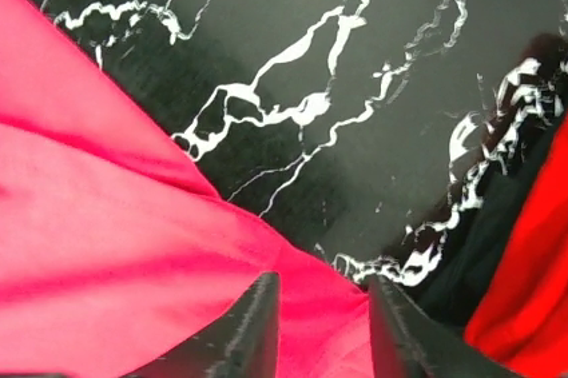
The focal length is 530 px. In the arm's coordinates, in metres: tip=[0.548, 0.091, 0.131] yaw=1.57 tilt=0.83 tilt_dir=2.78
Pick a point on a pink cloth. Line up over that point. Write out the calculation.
Pink cloth: pixel (66, 245)
Where the gripper would land: (246, 237)
Offset right in the image: about -0.077 m
Offset up in the image: about 0.001 m
Image right, in the arm's axes = (cos(yaw), sin(yaw)) = (cos(1.57), sin(1.57)) = (0.001, 1.000)
Image up, in the arm's axes = (-sin(yaw), cos(yaw)) = (-1.000, 0.001)
Move = offset right * image right + offset up * image up = -0.077 * (0.001, 1.000) + 0.001 * (-1.000, 0.001) = (-0.001, -0.077) m
New position = tip + move = (0.548, 0.091) + (-0.001, -0.077) = (0.547, 0.014) m
Distance to move = sqrt((-0.001)^2 + (-0.077)^2) = 0.077 m
Already lined up (within 0.02 m)? 0.077 >= 0.02, so no
